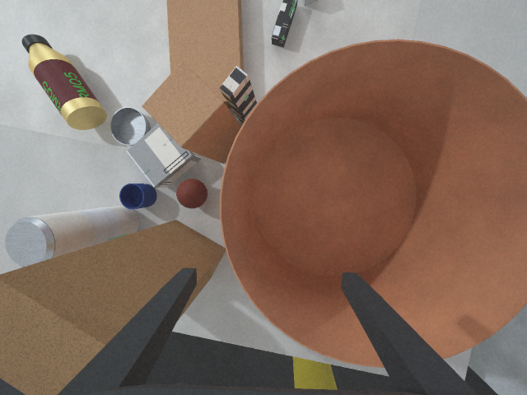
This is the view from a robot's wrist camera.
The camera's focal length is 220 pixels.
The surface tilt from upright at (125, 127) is 90°.
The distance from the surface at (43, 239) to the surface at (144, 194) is 117 mm.
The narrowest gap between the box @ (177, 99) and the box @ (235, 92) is 8 mm.
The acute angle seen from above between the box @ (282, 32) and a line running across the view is 72°.
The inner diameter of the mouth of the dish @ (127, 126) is 53 mm.
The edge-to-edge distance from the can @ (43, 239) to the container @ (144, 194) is 10 mm.
